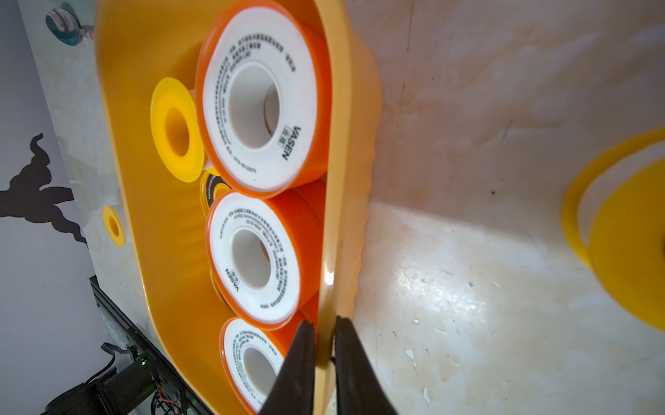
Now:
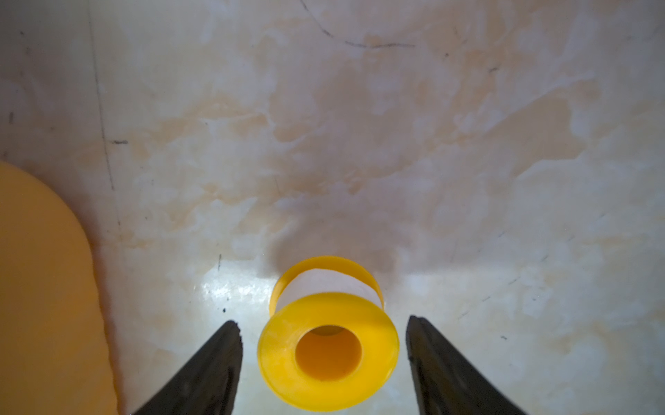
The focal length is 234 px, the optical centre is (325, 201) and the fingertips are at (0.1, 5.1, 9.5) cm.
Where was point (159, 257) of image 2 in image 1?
[434, 123]
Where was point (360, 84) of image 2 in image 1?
out of view
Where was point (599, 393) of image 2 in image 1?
out of view
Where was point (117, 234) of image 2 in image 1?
[398, 99]
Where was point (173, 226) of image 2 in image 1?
[460, 86]
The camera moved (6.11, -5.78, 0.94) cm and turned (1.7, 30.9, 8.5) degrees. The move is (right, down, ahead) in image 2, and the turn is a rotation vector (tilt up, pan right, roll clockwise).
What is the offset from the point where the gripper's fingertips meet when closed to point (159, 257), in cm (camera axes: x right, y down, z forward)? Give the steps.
Same point in image 1: (434, 123)
Lens distortion: small
Corrected for the turn = (434, 123) rotated by (-1.7, -30.9, -8.5) degrees = (290, 132)
Parallax in x = 290 - 159 = 131 px
Pixels from centre = 290 - 325 = -35 px
Depth = (focal length * move right - pixels from centre * move ahead) / parallax = (234 * 6.11 - (-35) * 0.94) / 131 = (1429.74 - (-32.9)) / 131 = 1462.64 / 131 = 11.2 cm
Right of the camera: about -8.0 cm
Down from the camera: about 2.5 cm
Offset = (right, down, depth) - fingertips = (-8.0, 2.5, 11.2) - (0.1, 5.1, 9.5) = (-8.1, -2.6, 1.7) cm
Between the fingers? no
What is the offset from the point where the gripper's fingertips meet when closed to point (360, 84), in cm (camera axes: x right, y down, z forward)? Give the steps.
Same point in image 1: out of view, so can't triangulate
Depth: about 9.5 cm
Right of the camera: about 1.4 cm
Down from the camera: about -4.4 cm
Offset = (right, down, depth) - fingertips = (1.4, -4.4, 9.5) - (0.1, 5.1, 9.5) = (1.3, -9.5, 0.0) cm
Between the fingers? no
